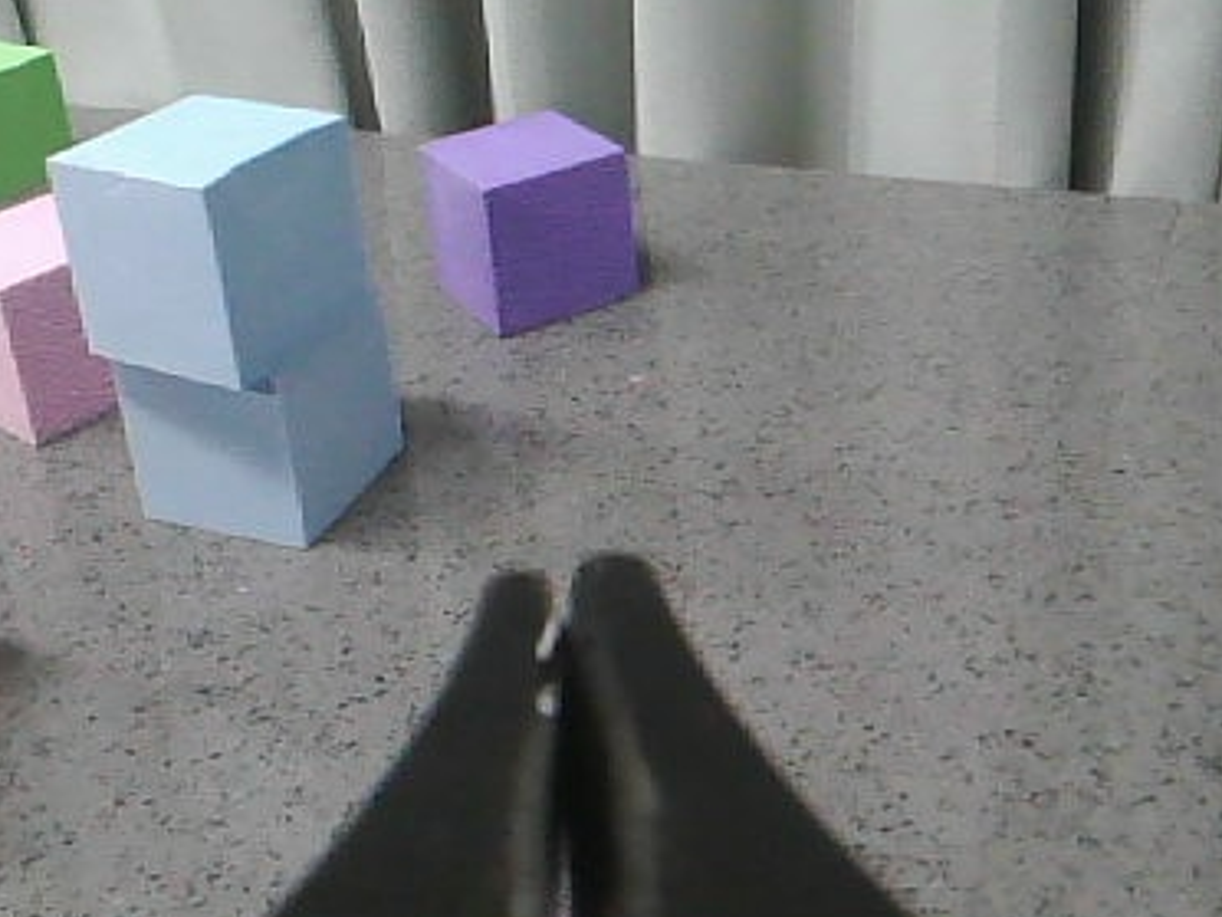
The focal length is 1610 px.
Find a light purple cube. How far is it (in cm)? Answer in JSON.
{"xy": [530, 208], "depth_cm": 58.2}
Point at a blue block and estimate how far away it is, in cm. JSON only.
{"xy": [211, 215], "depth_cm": 42.5}
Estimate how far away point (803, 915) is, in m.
0.07
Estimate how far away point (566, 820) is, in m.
0.09
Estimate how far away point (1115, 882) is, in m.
0.34
